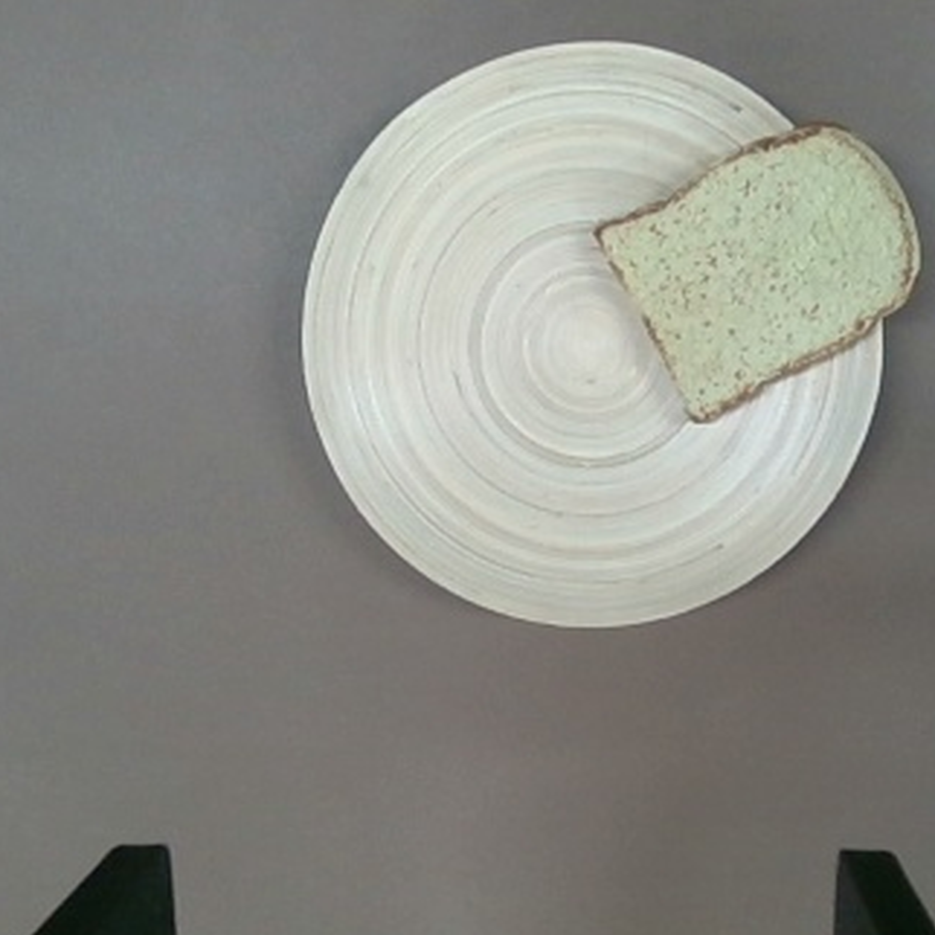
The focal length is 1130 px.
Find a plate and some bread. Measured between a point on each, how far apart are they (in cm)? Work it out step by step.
Plate: at (503, 428), depth ≈ 62.5 cm
Bread: at (776, 259), depth ≈ 56.6 cm
Offset across the image ≈ 16.3 cm
Depth offset = 62.5 - 56.6 = 5.9 cm
Straight-line distance = sqrt(offset across the image^2 + depth offset^2) = sqrt(16.3^2 + 5.9^2) = 17.3 cm
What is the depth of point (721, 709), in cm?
66.4
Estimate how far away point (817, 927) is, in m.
0.685
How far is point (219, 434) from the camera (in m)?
0.644
